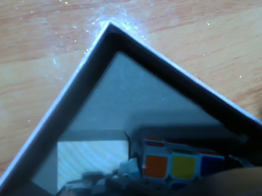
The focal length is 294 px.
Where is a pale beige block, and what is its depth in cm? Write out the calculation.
Position in the image: (92, 162)
Endpoints: (57, 166), (119, 163)
Span in pixels = sqrt((119 - 57)^2 + (166 - 163)^2) = 62 px
Actual span: about 4.3 cm
Depth = focal length * actual span / span in pixels = 294 * 4.3 / 62 = 20.4 cm
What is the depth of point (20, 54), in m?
0.255
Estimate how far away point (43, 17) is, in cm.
25.4
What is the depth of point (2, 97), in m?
0.257
